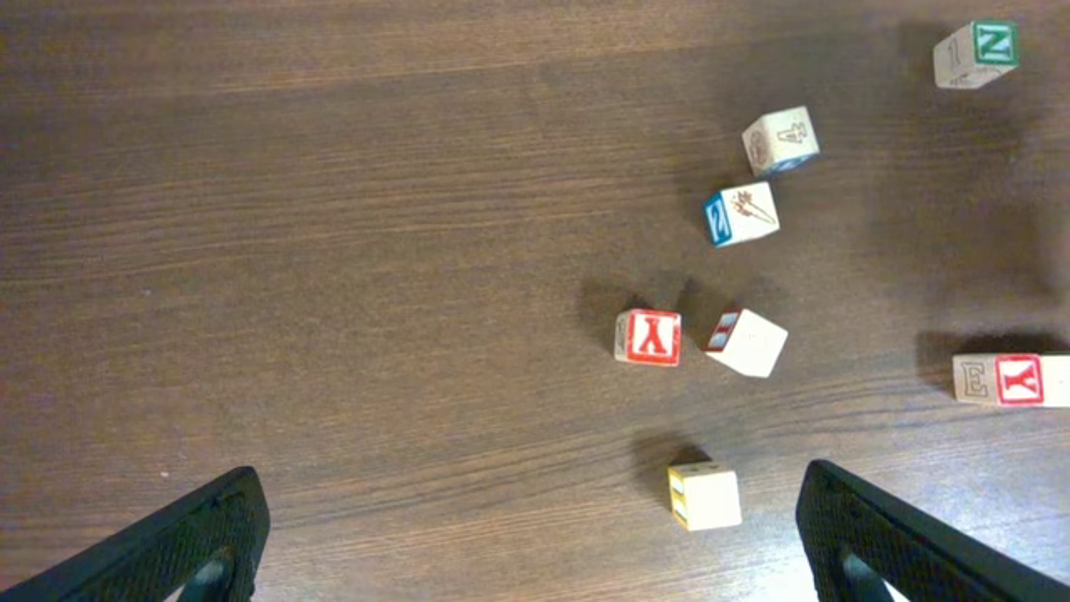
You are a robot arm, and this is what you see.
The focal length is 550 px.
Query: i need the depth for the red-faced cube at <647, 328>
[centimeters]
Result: 31.2 centimeters.
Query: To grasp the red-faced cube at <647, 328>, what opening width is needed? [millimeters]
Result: 38 millimeters.
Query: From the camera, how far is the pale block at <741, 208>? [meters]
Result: 0.324 meters.
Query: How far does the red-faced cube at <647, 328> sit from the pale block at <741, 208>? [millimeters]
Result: 93 millimeters.
